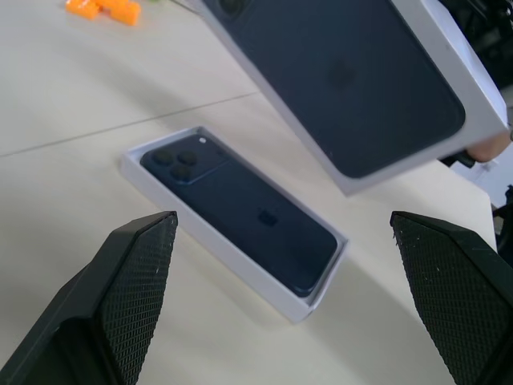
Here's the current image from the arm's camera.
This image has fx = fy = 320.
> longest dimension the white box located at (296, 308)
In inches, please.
6.6 in
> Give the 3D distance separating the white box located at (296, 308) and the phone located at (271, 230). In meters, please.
0.057 m
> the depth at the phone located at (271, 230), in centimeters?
23.2 cm
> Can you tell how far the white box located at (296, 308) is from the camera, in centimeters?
20.3 cm
